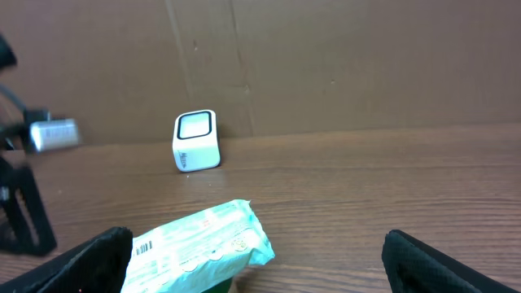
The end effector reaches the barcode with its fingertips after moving 9 cm left, 9 cm down and 9 cm forward.
